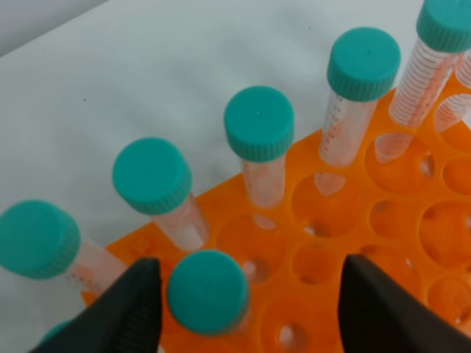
(1) Distance of the teal-capped test tube from the lens (cm)? Tell me briefly.
Solution: About 10.5 centimetres from the camera.
(2) I'm about to grab the teal-capped test tube. How wide is it (cm)? Tell me briefly.
Solution: Close to 2.0 centimetres.
